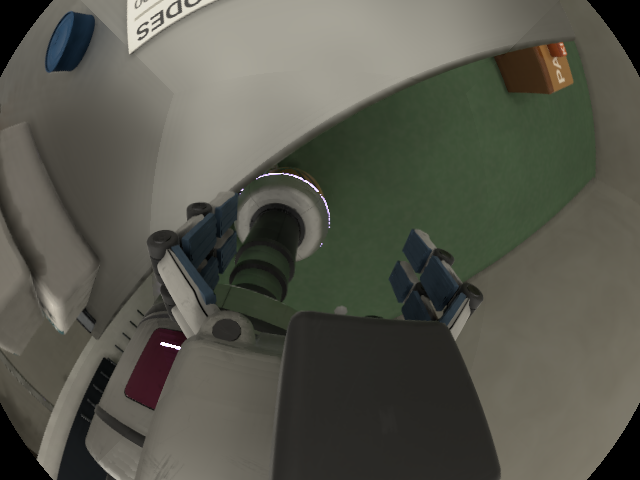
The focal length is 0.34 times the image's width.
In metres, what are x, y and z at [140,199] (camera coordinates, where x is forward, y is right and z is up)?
(0.207, -0.230, 0.052)

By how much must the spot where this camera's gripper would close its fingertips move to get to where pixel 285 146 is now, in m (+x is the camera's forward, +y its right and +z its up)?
(0.039, -0.033, 0.088)

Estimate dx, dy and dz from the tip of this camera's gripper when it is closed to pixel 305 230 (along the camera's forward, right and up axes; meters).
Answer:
(0.587, -0.051, 0.033)

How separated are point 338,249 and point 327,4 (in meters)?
1.179

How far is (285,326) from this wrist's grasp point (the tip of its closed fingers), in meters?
0.141

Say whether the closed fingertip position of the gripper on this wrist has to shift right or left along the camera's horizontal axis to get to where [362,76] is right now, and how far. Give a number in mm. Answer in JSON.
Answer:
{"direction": "right", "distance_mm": 37}

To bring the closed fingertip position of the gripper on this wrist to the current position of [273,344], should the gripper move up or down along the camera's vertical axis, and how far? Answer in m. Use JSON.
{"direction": "down", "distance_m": 0.027}

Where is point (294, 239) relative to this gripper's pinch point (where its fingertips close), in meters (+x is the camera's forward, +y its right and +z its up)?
(0.472, -0.075, 0.002)

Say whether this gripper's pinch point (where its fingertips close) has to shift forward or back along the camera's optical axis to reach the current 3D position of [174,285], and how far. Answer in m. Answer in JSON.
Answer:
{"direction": "back", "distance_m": 0.087}

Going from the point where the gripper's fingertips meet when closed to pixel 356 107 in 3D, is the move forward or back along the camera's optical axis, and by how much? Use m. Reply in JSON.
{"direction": "forward", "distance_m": 0.021}

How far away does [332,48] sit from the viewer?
13.9 centimetres

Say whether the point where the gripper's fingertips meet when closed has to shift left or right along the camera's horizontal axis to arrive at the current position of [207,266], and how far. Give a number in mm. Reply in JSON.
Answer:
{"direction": "left", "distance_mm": 63}

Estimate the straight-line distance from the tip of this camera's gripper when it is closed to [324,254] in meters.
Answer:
1.127

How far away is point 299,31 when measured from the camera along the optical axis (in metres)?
0.129

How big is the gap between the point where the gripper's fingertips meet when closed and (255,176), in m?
0.109

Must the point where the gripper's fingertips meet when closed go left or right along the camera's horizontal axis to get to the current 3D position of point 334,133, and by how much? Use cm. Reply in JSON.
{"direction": "right", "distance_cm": 6.7}

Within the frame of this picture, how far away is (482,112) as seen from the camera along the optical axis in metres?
0.814

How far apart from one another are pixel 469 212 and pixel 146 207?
4.871 feet

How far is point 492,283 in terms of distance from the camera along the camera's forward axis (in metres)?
1.233

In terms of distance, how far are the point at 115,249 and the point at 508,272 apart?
6.617 feet
